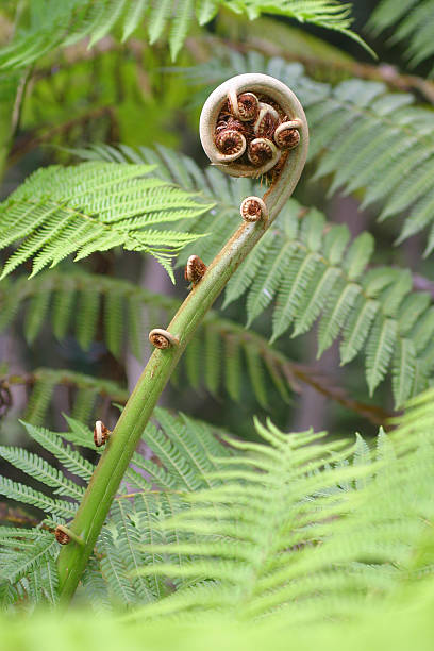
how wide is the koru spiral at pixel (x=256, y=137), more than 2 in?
yes

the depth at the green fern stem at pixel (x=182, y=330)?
roughly 55.0 cm

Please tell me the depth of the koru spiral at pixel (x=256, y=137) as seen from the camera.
roughly 56.4 cm

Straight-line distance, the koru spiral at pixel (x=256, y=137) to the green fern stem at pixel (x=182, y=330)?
roughly 12.9 cm

